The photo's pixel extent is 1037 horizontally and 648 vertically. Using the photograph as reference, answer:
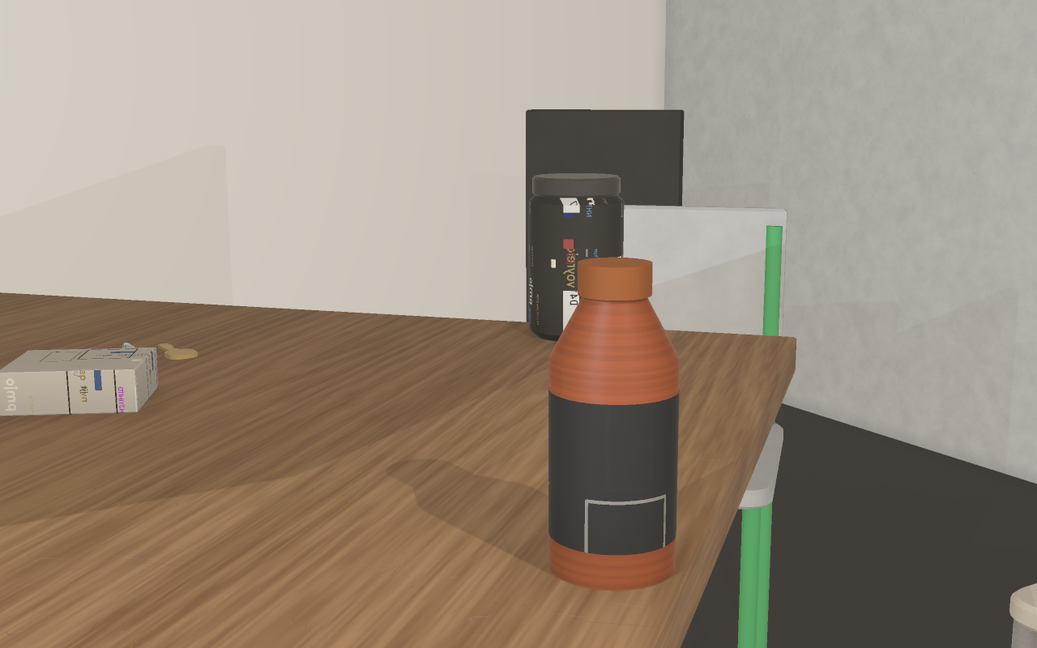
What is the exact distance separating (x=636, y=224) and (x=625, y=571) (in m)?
1.74

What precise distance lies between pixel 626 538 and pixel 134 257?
3413 millimetres

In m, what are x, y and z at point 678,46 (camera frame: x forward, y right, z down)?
(4.446, 0.589, -1.021)

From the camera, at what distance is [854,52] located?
370.8 cm

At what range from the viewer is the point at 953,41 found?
3.38 meters

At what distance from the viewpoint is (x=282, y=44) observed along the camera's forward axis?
378.3cm

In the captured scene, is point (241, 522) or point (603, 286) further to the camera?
point (241, 522)

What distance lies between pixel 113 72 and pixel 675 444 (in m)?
3.39

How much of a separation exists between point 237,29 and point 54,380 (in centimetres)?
315.8

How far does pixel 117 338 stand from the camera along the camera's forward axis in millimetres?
985

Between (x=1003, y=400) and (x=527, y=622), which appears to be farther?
(x=1003, y=400)

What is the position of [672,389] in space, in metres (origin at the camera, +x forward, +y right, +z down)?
(0.480, 0.061, 0.026)

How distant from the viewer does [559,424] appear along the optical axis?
0.48 meters

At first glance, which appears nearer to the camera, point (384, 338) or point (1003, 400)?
point (384, 338)

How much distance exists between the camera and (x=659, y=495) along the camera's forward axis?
0.48 metres

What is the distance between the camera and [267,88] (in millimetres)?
3782

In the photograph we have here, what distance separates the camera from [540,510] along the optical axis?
1.889ft
